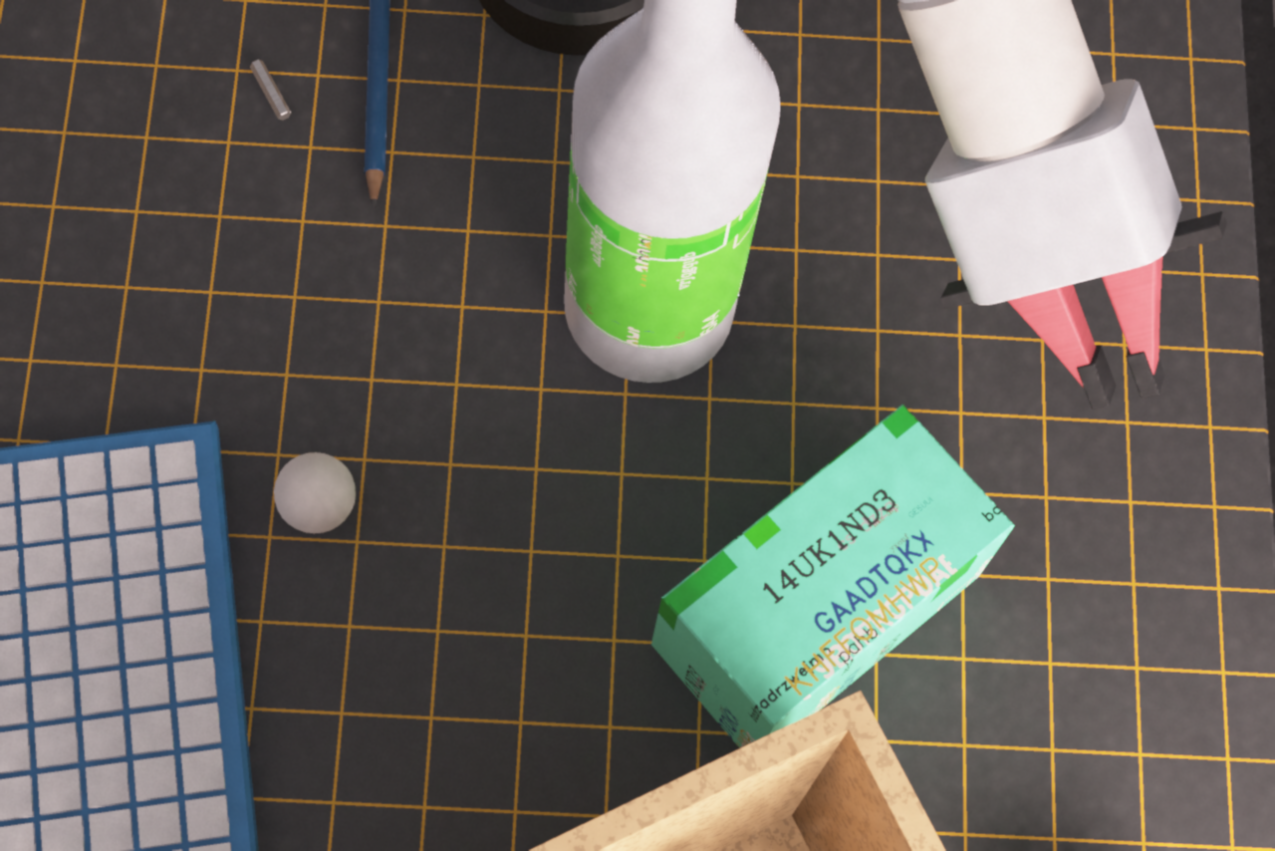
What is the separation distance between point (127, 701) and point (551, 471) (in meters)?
0.202

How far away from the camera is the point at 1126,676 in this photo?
921 millimetres

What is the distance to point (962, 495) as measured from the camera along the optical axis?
2.840 ft

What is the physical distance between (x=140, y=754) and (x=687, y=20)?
0.380 m

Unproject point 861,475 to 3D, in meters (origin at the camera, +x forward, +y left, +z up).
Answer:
(0.866, -0.089, -0.020)

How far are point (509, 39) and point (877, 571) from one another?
0.324 metres

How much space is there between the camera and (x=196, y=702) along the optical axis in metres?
0.883

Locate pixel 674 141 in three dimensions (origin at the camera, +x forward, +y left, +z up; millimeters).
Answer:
(763, -13, 100)

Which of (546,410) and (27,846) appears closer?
(27,846)

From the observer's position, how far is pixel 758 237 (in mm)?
983

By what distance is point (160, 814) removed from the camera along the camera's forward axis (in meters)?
0.864

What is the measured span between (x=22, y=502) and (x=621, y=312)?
0.264 metres

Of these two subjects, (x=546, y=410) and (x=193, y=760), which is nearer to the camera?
(x=193, y=760)

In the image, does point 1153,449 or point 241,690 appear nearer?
point 241,690

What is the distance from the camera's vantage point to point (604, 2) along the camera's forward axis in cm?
98.1

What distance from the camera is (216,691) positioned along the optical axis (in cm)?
88.5

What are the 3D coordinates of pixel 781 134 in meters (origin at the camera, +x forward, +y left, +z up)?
(1.001, -0.066, 0.134)

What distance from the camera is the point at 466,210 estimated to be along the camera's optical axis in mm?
980

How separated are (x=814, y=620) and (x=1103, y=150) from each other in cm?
21.0

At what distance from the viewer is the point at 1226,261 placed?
990 millimetres

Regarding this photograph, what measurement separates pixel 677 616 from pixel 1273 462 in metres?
1.049
